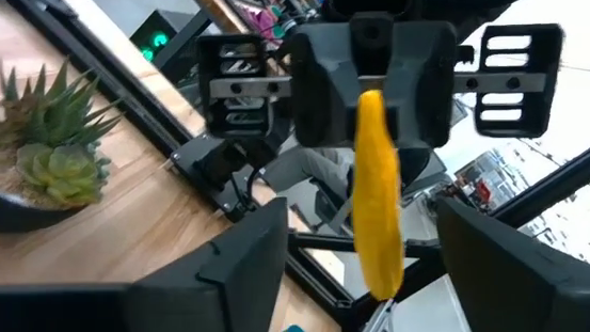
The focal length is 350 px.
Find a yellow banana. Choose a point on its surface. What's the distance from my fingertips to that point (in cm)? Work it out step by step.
Where the fingertips would meet: at (370, 216), depth: about 11.0 cm
Yellow banana: at (380, 250), depth: about 10.8 cm
Ahead = object depth - fingertip depth = 10.8 - 11.0 = -0.2 cm
Right of the fingertips: about 0.3 cm
Down from the fingertips: about 1.0 cm
Distance = sqrt(ahead^2 + right^2 + down^2) = sqrt((-0.2)^2 + 0.3^2 + 1.0^2) = 1.1 cm
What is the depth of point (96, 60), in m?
0.53
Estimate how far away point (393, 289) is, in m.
0.11
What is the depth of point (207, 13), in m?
1.50
